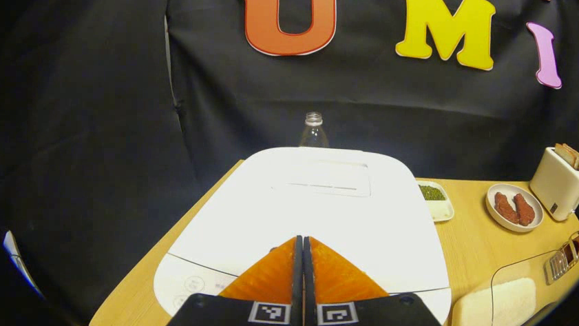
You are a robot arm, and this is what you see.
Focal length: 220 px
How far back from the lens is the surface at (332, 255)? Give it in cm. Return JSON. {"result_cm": 12.8}
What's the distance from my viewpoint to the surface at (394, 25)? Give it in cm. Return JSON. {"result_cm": 43.8}
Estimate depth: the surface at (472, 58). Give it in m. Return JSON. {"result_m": 0.411}
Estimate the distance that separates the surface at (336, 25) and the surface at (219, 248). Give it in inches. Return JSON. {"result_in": 24.5}
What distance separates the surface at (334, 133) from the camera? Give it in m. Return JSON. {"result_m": 0.650}
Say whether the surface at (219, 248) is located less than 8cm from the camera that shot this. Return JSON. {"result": false}
